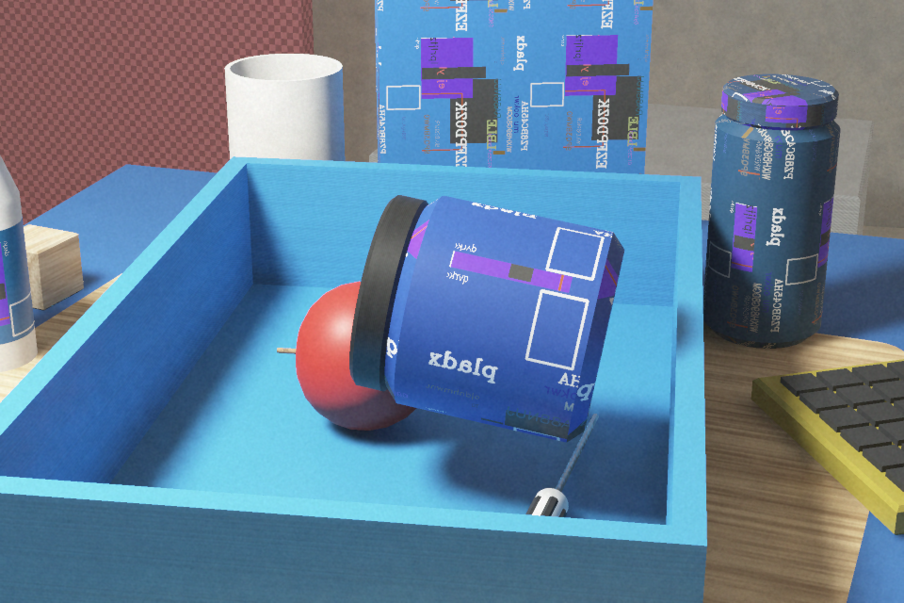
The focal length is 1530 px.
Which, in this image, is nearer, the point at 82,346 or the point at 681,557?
the point at 681,557

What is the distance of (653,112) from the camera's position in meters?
2.633

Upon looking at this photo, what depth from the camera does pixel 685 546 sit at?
478 mm

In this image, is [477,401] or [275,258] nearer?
[477,401]

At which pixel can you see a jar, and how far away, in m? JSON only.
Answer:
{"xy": [770, 209], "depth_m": 0.764}

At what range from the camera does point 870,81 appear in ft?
11.661

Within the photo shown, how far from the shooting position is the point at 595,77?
2.952 feet

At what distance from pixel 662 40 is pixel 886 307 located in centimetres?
283.8

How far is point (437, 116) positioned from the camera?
901 mm

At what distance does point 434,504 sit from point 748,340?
22.9 centimetres

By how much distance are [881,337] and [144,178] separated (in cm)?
52.2

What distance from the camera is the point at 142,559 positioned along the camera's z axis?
50.9 cm

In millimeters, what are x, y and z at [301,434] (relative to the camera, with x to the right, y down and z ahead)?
(-69, 61, 702)

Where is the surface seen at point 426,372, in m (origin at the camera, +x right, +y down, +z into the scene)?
(-0.010, 0.028, 0.597)

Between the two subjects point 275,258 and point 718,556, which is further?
point 275,258

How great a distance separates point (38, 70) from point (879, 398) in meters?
2.381

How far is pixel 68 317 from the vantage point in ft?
2.744

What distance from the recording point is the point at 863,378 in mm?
727
